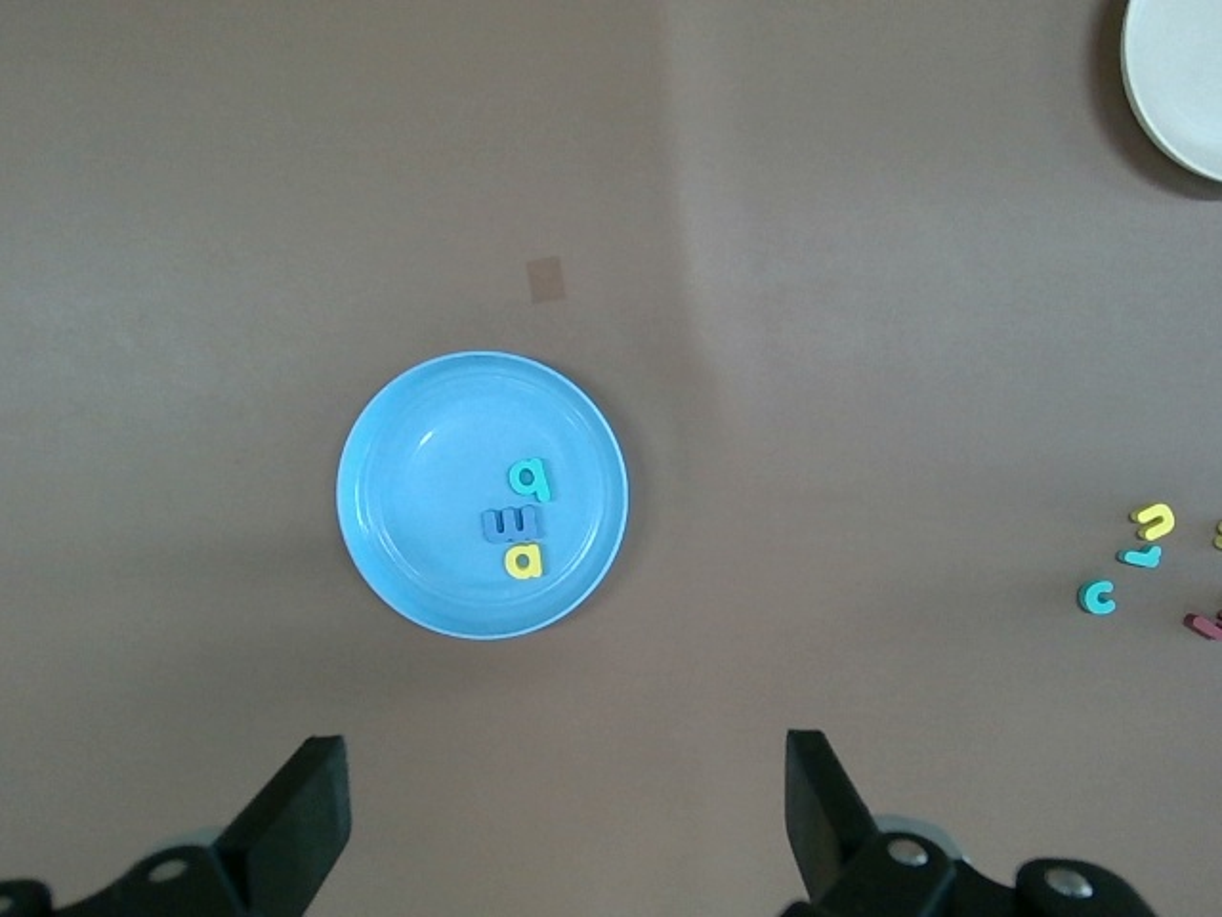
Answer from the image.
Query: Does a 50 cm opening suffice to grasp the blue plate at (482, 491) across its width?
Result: Yes.
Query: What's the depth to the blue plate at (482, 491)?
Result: 52.4 cm.
